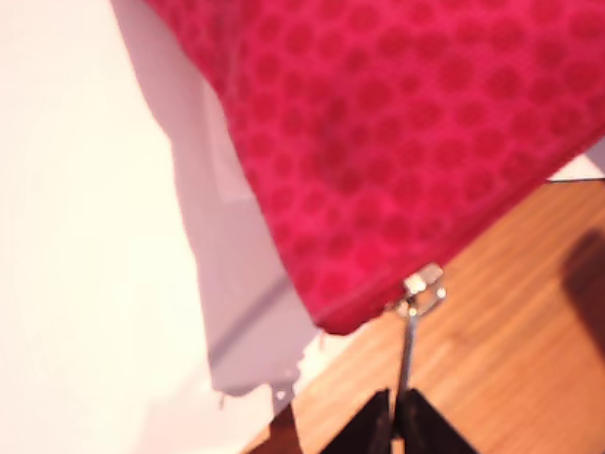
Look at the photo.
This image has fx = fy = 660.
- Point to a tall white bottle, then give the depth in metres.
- Not in view
